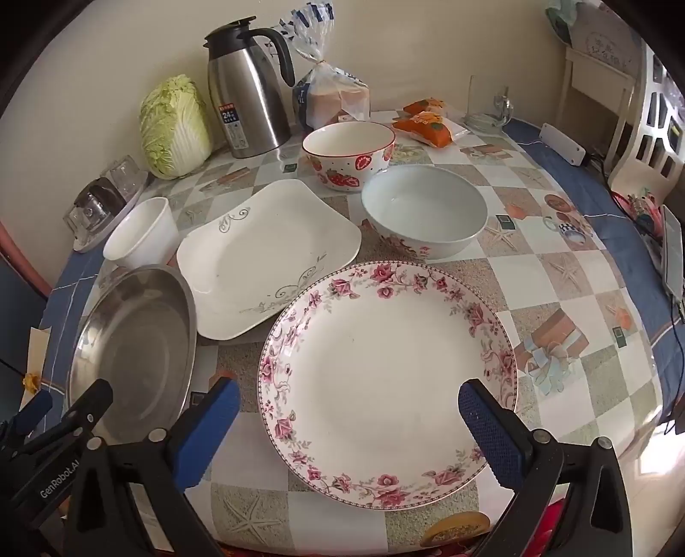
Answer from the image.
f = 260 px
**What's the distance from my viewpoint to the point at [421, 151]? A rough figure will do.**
35 cm.

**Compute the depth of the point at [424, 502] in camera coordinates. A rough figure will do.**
12 cm.

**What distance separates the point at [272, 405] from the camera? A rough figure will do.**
16 cm.

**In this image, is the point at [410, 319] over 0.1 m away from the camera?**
Yes.

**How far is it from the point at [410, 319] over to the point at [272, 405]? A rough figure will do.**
12 cm.

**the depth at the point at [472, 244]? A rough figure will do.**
25 cm.

